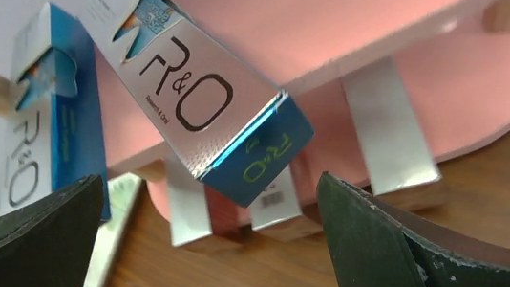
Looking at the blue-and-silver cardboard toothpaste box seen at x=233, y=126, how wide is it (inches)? The blue-and-silver cardboard toothpaste box seen at x=233, y=126: about 2 inches.
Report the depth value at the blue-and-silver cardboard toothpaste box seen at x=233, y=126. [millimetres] Looks like 147 millimetres.
